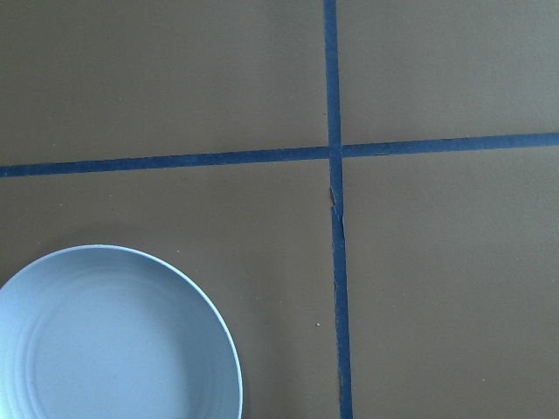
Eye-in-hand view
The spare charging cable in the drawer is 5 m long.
Operator: How far is it from the point at <301, 182> over to the blue plate at pixel <114, 340> in millimetres? Reply in plain English.
Robot: From the point at <301, 182> to the blue plate at pixel <114, 340> it is 205 millimetres.
Operator: What's the range from the camera to the blue plate at pixel <114, 340> in millimetres? Reply in plain English.
Robot: Relative to the camera, the blue plate at pixel <114, 340> sits at a depth of 340 millimetres.
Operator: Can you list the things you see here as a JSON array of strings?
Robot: ["round pale dish", "flat surface", "dark blue lines"]
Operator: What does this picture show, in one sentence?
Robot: A round, pale bluish-white dish sits at the lower left of a flat brownish-grey surface crossed by dark blue lines.
Operator: Please give distance of the point at <334, 64> from the point at <229, 150>. Measure in millimetres. Reply in plain English.
Robot: The point at <229, 150> lies at a distance from the point at <334, 64> of about 111 millimetres.
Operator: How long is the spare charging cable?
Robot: 5 m
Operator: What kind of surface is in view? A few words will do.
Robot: Brownish-grey surface with dark blue lines
Operator: Please tell me the depth of the point at <216, 304> as seen from the camera. Measure in millimetres. Reply in plain English.
Robot: As far as I can tell, the point at <216, 304> is 339 millimetres from the camera.
